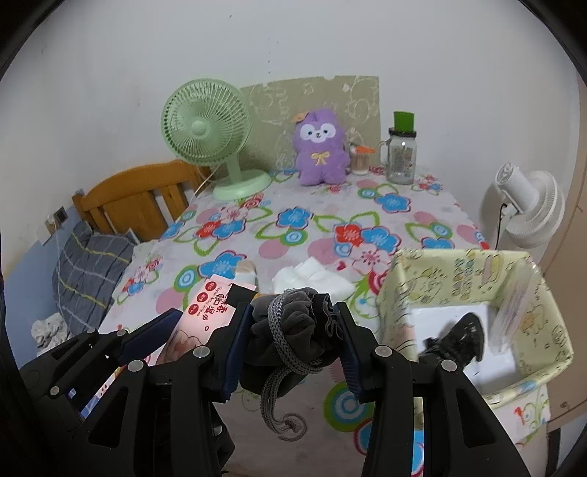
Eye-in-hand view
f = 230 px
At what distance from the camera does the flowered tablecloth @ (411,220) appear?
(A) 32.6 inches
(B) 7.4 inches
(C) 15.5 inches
C
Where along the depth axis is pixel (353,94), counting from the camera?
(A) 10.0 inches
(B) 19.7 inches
B
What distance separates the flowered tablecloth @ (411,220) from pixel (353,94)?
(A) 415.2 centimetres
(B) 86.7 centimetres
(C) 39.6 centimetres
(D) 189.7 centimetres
C
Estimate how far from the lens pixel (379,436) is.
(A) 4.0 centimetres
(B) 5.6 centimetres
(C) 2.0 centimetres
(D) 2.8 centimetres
A
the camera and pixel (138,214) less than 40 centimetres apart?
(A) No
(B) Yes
A
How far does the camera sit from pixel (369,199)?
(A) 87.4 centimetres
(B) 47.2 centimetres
B
